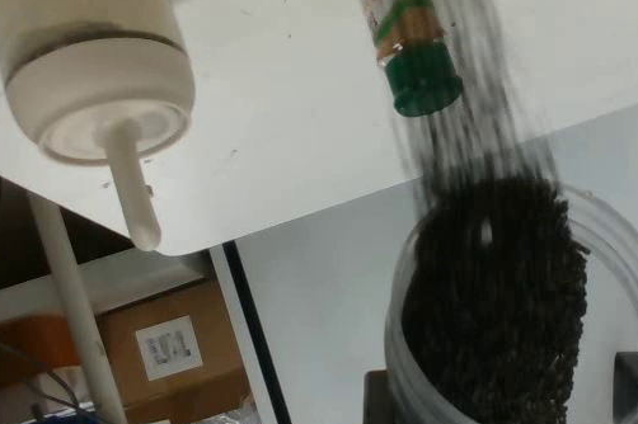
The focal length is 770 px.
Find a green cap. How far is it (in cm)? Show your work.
Location: (425, 81)
Edge pixels: (390, 87), (455, 71)
Span in the image = √((455 - 390)² + (87 - 71)²) = 67 px
Real span ≈ 3.2 cm
Distance from the camera = focal length · real span / span in the image = 770 · 3.2 / 67 = 36.8 cm
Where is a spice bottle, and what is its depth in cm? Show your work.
Location: (413, 56)
Edge pixels: (379, 61), (444, 38)
Span in the image = √((444 - 379)² + (61 - 38)²) = 69 px
Real span ≈ 3.4 cm
Distance from the camera = focal length · real span / span in the image = 770 · 3.4 / 69 = 37.9 cm
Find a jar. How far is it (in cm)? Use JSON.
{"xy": [94, 66], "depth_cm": 32.3}
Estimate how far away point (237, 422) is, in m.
1.49
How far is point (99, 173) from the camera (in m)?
0.60
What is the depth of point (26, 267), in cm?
143.2
